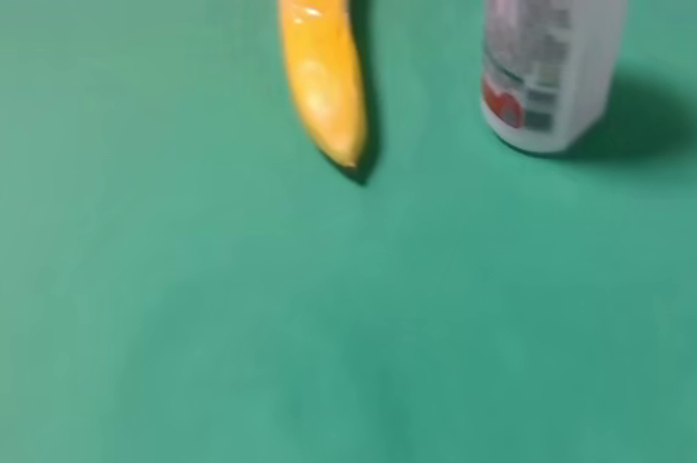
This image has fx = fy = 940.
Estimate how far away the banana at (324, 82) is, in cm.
41.8
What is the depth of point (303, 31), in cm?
42.4
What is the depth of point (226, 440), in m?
0.362
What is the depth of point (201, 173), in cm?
41.6
